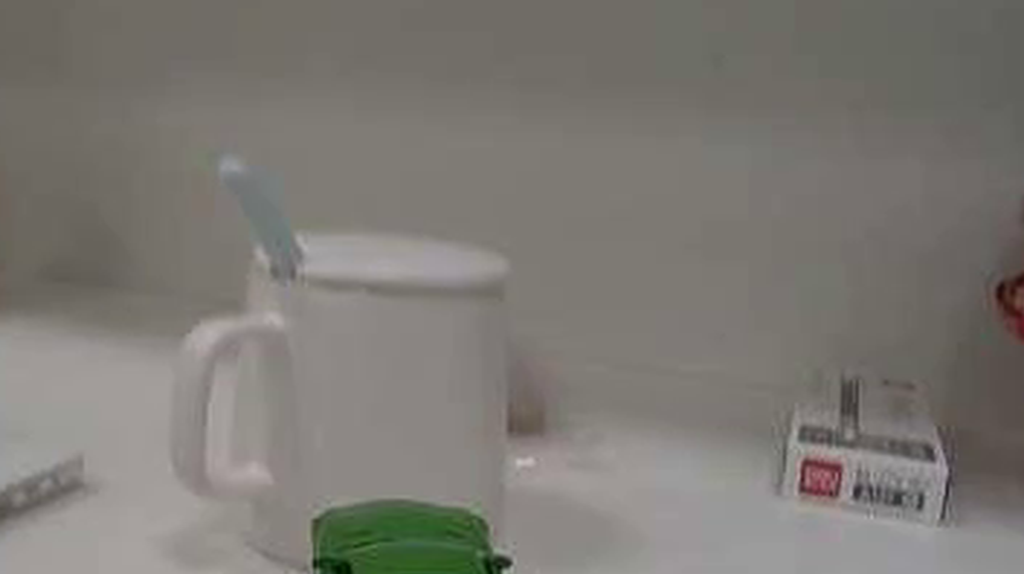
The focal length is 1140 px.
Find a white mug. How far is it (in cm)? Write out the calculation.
Pixel: (372, 355)
Edge pixels: (175, 400), (506, 400)
Size in the image = 506 − 175 = 331 px
Actual size ≈ 10.4 cm
Depth = focal length × actual size ÷ size in the image = 1140 × 10.4 ÷ 331 = 35.8 cm
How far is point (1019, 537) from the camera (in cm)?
41.3
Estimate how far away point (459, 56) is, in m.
0.659
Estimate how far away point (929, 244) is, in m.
0.568
